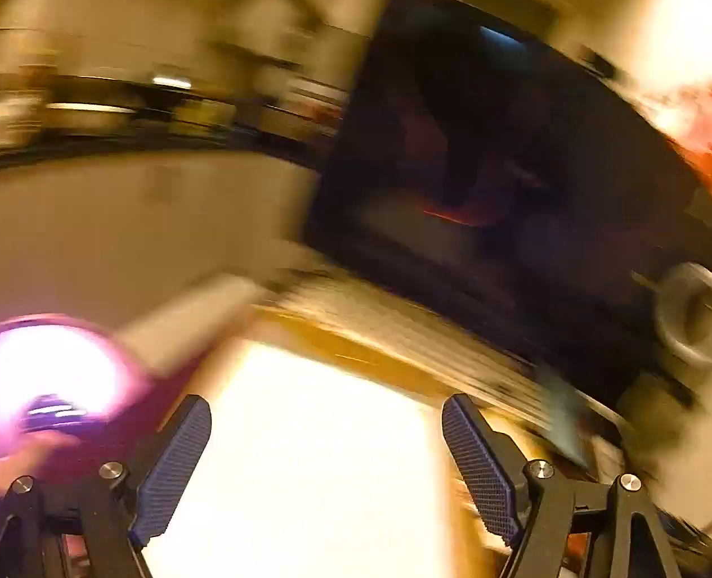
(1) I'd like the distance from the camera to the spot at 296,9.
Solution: The depth is 148.5cm.
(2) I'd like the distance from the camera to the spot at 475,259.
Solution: The depth is 46.7cm.
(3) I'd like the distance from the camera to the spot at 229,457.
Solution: The depth is 20.4cm.
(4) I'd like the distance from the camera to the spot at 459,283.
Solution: The depth is 48.7cm.
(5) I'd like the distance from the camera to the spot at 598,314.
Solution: The depth is 46.8cm.
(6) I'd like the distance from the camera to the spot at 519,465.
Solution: The depth is 7.3cm.
